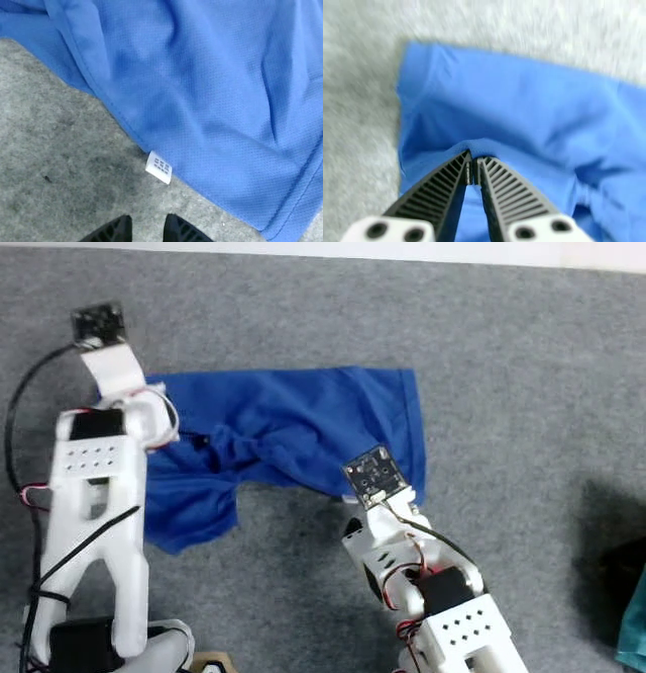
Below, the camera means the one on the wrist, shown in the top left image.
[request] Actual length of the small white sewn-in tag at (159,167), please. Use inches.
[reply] 0.6 in.
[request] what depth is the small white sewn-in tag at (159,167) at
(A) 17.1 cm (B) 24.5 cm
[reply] (A) 17.1 cm
